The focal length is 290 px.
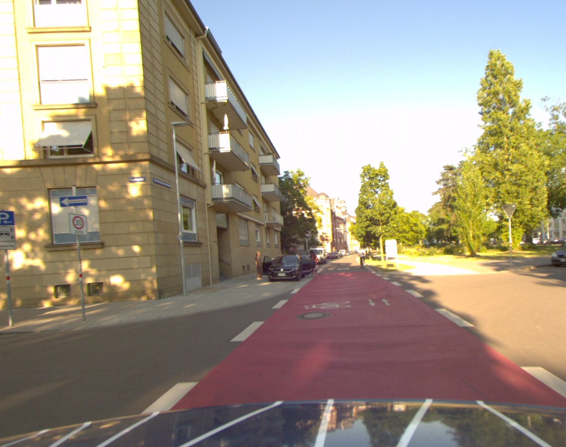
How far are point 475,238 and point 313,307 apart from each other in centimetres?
2130

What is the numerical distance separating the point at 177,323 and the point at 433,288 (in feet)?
26.5

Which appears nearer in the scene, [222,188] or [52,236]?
[52,236]

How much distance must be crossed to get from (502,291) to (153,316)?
35.4ft

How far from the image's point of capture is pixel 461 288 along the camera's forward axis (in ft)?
28.4

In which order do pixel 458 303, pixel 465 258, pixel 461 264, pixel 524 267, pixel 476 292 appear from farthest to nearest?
pixel 465 258, pixel 461 264, pixel 524 267, pixel 476 292, pixel 458 303

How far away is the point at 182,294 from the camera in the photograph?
44.7 feet

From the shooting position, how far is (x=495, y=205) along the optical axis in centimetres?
2608

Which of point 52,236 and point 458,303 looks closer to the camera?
point 458,303

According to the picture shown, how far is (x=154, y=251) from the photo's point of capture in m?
12.0

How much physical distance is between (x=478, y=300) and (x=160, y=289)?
11.6 m

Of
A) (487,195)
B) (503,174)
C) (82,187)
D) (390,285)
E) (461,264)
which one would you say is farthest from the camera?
(487,195)

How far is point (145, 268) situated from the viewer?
12.0 m

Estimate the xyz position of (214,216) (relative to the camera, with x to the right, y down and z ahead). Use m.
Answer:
(-3.75, -0.33, 18.03)

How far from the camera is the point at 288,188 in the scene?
38691 mm

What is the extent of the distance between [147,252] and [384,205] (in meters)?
20.3

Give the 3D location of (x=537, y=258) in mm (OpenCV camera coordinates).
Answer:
(16782, 2211, 16456)

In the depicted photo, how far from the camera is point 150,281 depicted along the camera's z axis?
1189 cm

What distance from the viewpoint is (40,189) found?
41.8ft

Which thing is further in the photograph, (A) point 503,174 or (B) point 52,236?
(A) point 503,174

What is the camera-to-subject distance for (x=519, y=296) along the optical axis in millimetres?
6863

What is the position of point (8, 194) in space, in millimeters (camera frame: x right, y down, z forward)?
(-9935, -959, 12874)

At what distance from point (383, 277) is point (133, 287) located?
36.4ft
